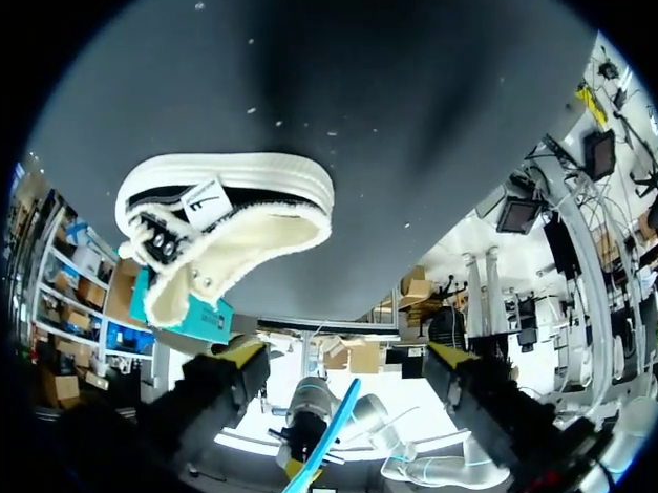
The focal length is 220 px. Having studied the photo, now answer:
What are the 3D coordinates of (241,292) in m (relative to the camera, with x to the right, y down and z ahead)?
(-0.237, 0.119, 0.554)

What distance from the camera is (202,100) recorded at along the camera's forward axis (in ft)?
0.368

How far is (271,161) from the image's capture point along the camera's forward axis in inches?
6.27

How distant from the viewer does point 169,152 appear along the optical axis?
15.2 centimetres

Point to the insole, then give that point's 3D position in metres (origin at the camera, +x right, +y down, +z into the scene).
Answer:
(332, 429), at (0.000, 0.167, 0.150)

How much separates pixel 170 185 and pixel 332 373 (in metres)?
3.044

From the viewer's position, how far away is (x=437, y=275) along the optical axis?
2251mm

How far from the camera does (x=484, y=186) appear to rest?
16.1cm

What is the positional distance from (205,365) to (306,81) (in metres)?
0.155

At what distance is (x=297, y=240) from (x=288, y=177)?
0.061 metres

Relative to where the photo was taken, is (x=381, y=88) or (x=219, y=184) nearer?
(x=381, y=88)

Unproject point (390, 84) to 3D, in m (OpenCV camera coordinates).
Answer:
(0.035, -0.100, 0.104)

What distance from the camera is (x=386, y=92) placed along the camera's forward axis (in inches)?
4.31

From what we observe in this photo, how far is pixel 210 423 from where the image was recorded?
47mm

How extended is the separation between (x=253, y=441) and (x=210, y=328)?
3648 millimetres

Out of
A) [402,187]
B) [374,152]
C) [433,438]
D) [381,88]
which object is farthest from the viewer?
[433,438]

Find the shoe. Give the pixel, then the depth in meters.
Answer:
(226, 231), 0.144 meters

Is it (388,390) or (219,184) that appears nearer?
(219,184)

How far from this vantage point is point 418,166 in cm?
16.0
